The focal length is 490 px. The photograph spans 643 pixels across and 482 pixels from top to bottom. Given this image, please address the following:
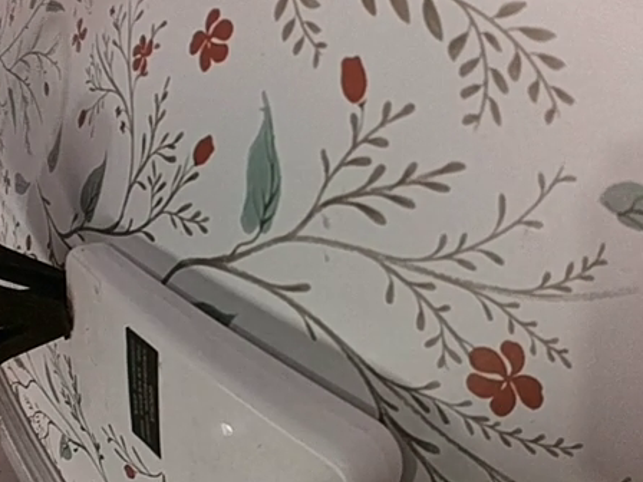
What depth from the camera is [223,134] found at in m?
0.119

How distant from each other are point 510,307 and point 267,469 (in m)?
0.059

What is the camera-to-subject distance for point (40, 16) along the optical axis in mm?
204

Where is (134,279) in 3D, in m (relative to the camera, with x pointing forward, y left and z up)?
(0.136, 0.055, -0.010)

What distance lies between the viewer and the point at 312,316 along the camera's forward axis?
10.6 cm

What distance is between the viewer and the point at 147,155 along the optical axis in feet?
0.467

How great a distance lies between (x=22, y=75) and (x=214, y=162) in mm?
187

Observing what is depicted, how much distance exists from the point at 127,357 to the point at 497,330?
3.99 inches

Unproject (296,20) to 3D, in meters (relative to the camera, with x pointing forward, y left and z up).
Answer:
(0.100, 0.006, 0.048)

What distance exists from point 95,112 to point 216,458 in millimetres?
129

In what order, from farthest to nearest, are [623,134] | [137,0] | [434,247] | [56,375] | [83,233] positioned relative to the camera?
[56,375] > [83,233] > [137,0] > [434,247] > [623,134]

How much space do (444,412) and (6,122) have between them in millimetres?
289

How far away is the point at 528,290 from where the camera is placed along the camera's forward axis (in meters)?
0.075

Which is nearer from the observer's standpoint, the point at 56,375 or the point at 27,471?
the point at 56,375

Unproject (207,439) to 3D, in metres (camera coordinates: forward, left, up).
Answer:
(0.107, 0.027, -0.047)

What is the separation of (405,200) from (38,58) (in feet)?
0.705

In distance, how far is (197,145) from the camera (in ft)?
0.412

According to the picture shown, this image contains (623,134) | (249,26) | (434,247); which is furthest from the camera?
(249,26)

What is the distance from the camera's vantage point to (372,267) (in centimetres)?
9.4

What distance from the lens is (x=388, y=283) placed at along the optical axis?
0.092 meters

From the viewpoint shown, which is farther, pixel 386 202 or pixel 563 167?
pixel 386 202

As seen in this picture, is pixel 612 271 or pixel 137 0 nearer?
pixel 612 271

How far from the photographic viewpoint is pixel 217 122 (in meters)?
0.120
